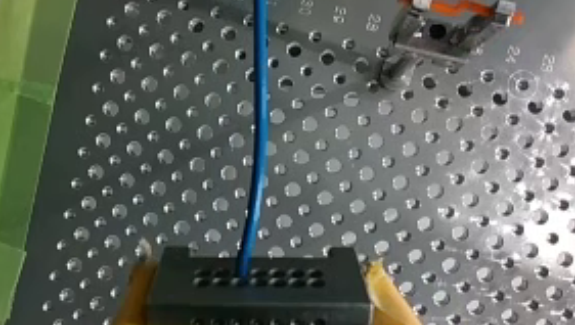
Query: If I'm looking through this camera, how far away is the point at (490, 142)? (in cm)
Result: 36.3 centimetres
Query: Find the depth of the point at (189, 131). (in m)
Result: 0.370 metres
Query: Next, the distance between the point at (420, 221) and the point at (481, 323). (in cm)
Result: 6.9 centimetres
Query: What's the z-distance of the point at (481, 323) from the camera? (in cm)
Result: 36.6 centimetres
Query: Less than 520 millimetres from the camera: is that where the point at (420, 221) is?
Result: yes
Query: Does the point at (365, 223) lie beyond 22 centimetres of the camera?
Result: yes
